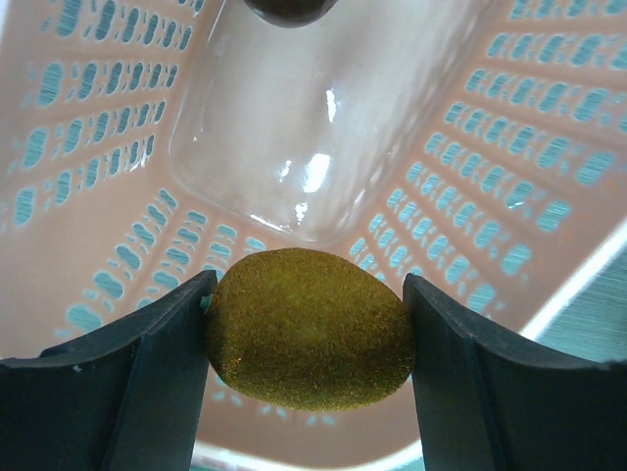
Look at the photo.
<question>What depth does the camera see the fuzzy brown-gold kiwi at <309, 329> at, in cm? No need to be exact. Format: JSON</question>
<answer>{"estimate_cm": 11}</answer>
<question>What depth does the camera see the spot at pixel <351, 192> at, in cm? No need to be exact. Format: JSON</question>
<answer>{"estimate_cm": 30}</answer>
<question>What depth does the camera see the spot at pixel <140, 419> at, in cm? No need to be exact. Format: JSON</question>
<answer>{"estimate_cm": 8}</answer>
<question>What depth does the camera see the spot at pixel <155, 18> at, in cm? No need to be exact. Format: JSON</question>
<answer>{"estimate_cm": 17}</answer>
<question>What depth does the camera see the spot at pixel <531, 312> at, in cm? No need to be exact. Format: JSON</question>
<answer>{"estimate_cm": 14}</answer>
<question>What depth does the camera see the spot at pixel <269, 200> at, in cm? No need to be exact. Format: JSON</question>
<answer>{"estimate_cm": 29}</answer>
